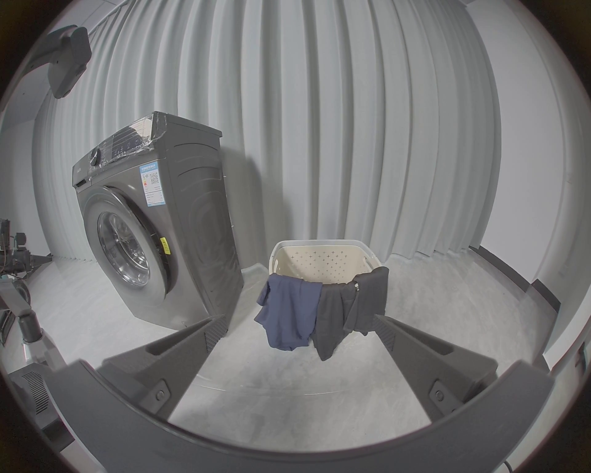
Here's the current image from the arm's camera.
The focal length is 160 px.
please estimate depth for point <248, 371>
(in centimeters) Format: JSON

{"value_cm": 48.2}

Tell me whether point <278, 176> is closer to the camera than point <392, 264>. Format: JSON

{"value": true}

depth from camera for point <216, 124>
(in centimeters) Format: JSON

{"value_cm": 65.8}

